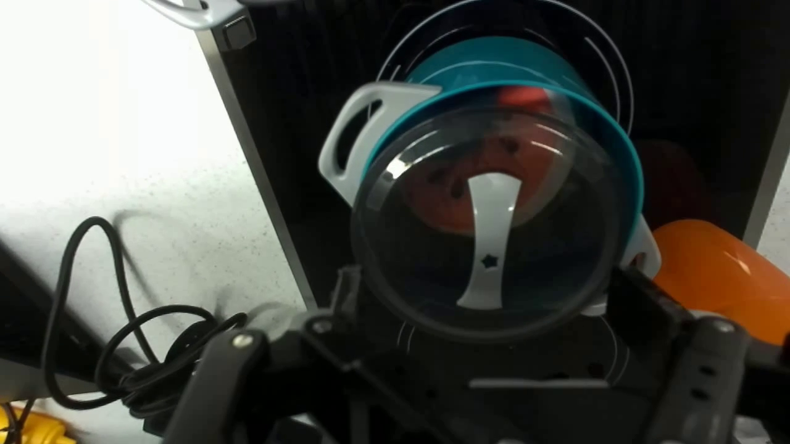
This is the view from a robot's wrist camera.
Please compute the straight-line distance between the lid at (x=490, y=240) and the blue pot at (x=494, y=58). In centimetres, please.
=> 7.0
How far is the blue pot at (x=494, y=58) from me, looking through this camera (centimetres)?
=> 17.5
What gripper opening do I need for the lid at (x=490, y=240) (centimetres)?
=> 10.2
